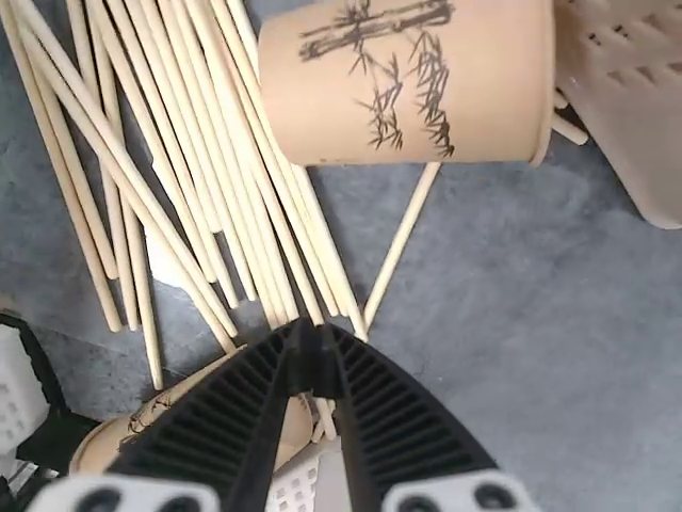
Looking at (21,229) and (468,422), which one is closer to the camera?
(21,229)

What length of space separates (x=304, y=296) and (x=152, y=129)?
0.10 metres

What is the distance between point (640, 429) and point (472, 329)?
0.11 m

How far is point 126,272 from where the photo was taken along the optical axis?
235mm

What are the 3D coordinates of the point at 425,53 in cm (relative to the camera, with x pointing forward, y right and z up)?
(14.1, 2.2, 5.9)

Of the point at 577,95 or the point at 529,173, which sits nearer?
the point at 577,95

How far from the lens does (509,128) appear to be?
0.487 ft

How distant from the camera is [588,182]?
0.22 m

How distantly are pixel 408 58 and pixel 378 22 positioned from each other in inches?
0.58

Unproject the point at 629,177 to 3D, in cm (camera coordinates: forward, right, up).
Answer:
(21.2, 12.2, 3.5)

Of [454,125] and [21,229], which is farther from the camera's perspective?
[21,229]

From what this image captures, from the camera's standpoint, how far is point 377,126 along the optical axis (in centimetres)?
15.7

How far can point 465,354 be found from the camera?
25.0 cm

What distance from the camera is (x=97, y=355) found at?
0.25 metres

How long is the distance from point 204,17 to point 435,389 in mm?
207

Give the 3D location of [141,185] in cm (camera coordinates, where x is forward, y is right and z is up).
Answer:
(22.0, -9.6, 3.3)

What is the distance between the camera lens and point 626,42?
0.14m

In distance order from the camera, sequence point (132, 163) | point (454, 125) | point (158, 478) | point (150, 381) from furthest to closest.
1. point (150, 381)
2. point (132, 163)
3. point (454, 125)
4. point (158, 478)

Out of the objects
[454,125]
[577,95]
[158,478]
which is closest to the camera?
[158,478]

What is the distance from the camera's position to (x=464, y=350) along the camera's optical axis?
249 mm

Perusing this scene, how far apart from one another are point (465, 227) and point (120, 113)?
16.5cm

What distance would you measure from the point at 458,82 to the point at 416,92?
0.042ft

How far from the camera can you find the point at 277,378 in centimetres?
10.8
